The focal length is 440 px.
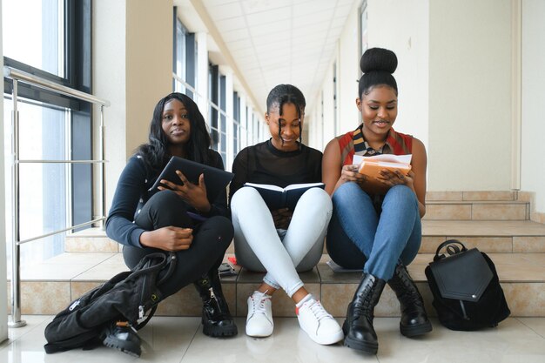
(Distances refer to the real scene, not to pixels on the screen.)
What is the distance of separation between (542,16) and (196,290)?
9.65 feet

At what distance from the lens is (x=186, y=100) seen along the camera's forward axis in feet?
6.05

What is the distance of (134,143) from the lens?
2803 millimetres

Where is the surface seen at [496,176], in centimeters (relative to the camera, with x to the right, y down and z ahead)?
(177, -4, 344)

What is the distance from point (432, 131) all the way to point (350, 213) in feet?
7.11

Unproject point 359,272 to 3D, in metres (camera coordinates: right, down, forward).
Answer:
(0.39, 0.41, 1.97)

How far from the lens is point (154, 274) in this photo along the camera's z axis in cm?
148

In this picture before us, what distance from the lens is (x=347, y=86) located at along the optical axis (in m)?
7.21

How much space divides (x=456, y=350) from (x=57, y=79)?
242 cm

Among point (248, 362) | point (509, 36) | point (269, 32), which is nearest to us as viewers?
point (248, 362)

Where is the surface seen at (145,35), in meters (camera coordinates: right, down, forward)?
(-0.90, -1.03, 3.07)

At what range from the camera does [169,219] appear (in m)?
1.54

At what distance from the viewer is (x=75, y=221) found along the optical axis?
8.63ft

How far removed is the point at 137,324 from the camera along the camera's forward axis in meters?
1.58

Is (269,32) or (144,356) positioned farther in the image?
(269,32)

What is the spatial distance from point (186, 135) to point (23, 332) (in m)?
0.98

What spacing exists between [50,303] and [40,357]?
47 centimetres

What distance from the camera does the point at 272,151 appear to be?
1.96m

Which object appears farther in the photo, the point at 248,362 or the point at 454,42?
the point at 454,42

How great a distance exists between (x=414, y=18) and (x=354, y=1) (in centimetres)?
287

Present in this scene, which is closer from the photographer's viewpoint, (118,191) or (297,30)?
(118,191)

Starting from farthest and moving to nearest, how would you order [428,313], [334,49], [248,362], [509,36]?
[334,49]
[509,36]
[428,313]
[248,362]

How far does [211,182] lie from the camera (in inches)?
65.4
